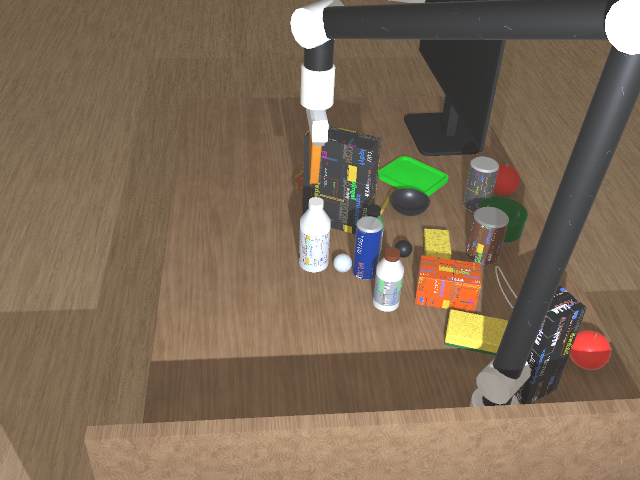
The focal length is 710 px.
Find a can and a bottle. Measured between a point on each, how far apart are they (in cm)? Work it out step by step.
Can: at (487, 235), depth ≈ 150.2 cm
Bottle: at (388, 281), depth ≈ 138.3 cm
Gap across the image ≈ 23.7 cm
Depth gap = 150.2 - 138.3 = 11.9 cm
Straight-line distance = sqrt(gap across the image^2 + depth gap^2) = sqrt(23.7^2 + 11.9^2) = 26.5 cm
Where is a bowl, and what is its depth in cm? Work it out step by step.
Position in the image: (409, 201)
Edges: (390, 202), (429, 202)
Apparent size = 429 - 390 = 39 px
True size ≈ 9.3 cm
Distance = focal length * true size / apparent size = 710 * 9.3 / 39 = 169.3 cm
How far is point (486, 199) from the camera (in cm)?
167.0
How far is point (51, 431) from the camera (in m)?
2.006
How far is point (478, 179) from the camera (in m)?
1.649
